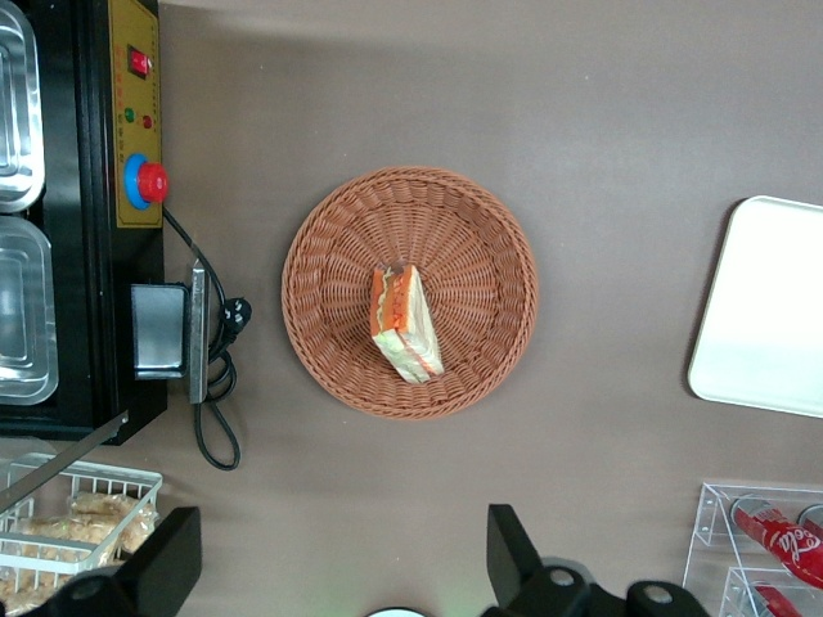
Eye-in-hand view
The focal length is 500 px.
Does the round reddish-brown wicker basket fit in 50cm of space side to side? Return a boolean. True
